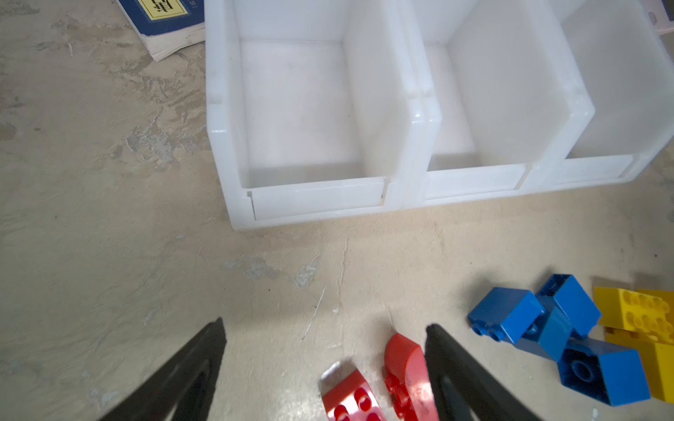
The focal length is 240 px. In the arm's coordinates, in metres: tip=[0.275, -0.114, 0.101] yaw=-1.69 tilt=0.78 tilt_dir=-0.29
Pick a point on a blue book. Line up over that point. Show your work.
Blue book: at (167, 22)
Where the gripper would land: (305, 313)
Gap right in the picture ≈ -0.119 m
Gap up in the picture ≈ 0.209 m
Picture right, in the arm's axes = (cos(yaw), sin(yaw)) = (cos(-1.69), sin(-1.69)) = (-0.119, -0.993)
Picture up, in the arm's axes = (-sin(yaw), cos(yaw)) = (0.993, -0.119)
Move = gap right × picture right + gap up × picture up = -0.119 × (-0.119, -0.993) + 0.209 × (0.993, -0.119) = (0.222, 0.093) m
New position = tip + move = (0.275, -0.114) + (0.222, 0.093) = (0.497, -0.021) m
Distance to move = √(0.222² + 0.093²) = 0.241 m
Lined up before moving (within 0.02 m)? 0.241 ≥ 0.02, so no
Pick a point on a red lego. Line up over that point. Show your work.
Red lego: at (405, 372)
Where the gripper would land: (305, 313)
Gap right in the picture ≈ 0.063 m
Gap up in the picture ≈ -0.031 m
Picture right, in the arm's axes = (cos(yaw), sin(yaw)) = (cos(-1.69), sin(-1.69)) = (-0.119, -0.993)
Picture up, in the arm's axes = (-sin(yaw), cos(yaw)) = (0.993, -0.119)
Move = gap right × picture right + gap up × picture up = 0.063 × (-0.119, -0.993) + (-0.031) × (0.993, -0.119) = (-0.038, -0.059) m
New position = tip + move = (0.275, -0.114) + (-0.038, -0.059) = (0.237, -0.173) m
Distance to move = √((-0.038)² + (-0.059)²) = 0.070 m
Lined up before moving (within 0.02 m)? 0.070 ≥ 0.02, so no
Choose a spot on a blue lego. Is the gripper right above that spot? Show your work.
Blue lego: at (504, 314)
Where the gripper would land: (305, 313)
Gap right in the picture ≈ 0.146 m
Gap up in the picture ≈ -0.002 m
Picture right, in the arm's axes = (cos(yaw), sin(yaw)) = (cos(-1.69), sin(-1.69)) = (-0.119, -0.993)
Picture up, in the arm's axes = (-sin(yaw), cos(yaw)) = (0.993, -0.119)
Move = gap right × picture right + gap up × picture up = 0.146 × (-0.119, -0.993) + (-0.002) × (0.993, -0.119) = (-0.019, -0.145) m
New position = tip + move = (0.275, -0.114) + (-0.019, -0.145) = (0.256, -0.259) m
Distance to move = √((-0.019)² + (-0.145)²) = 0.146 m
Lined up (within 0.02 m)? 0.146 ≥ 0.02, so no
